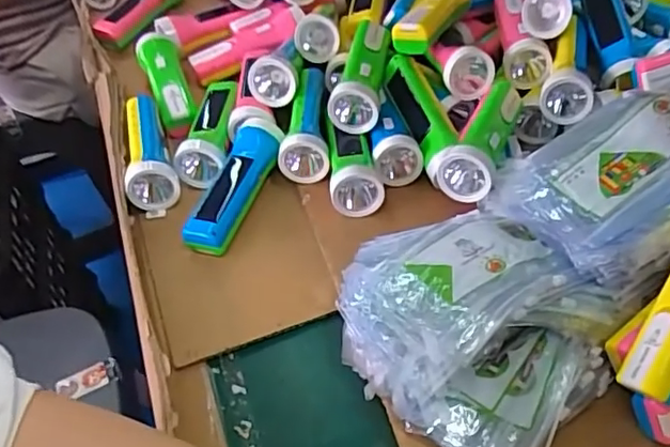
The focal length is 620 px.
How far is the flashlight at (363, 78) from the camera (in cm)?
70.1
